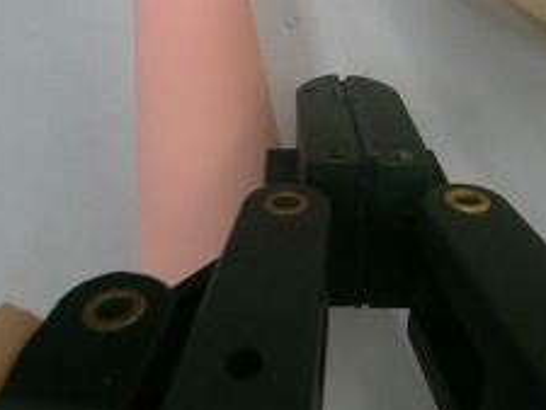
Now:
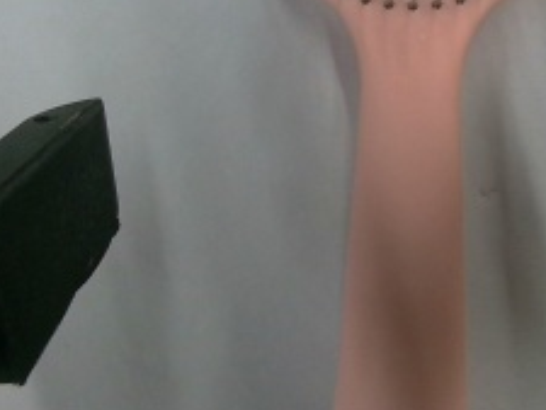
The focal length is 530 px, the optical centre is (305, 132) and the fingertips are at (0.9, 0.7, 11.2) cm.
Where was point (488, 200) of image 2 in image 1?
[293, 31]
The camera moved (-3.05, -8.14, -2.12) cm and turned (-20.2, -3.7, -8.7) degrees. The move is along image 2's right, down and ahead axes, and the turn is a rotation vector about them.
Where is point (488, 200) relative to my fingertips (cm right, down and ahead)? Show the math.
Match in image 1: (293, 31)
Lens distortion: small
With the camera's turn undone = (293, 31) rotated by (20.2, 3.7, 8.7) degrees = (362, -184)
Shift in y = -184 - 200 = -384 px
Pixels from centre = -184 - 132 = -316 px
Depth = (focal length · move down - pixels from centre · move ahead) / shift = (530 · (-8.14) - (-316) · (-2.12)) / (-384) = (-4314.2 - 669.92) / (-384) = -4984.12 / (-384) = 13.0 cm
Right of the camera = (x - centre x) · depth / focal length = (488 - 305) · 13.0 / 530 = 4.5 cm
Down from the camera = (y - centre y) · depth / focal length = (200 - 132) · 13.0 / 530 = 1.7 cm
Offset = (right, down, depth) - fingertips = (4.5, 1.7, 13.0) - (0.9, 0.7, 11.2) = (3.6, 1.0, 1.8) cm
Would closing now pinch that exact spot? maybe
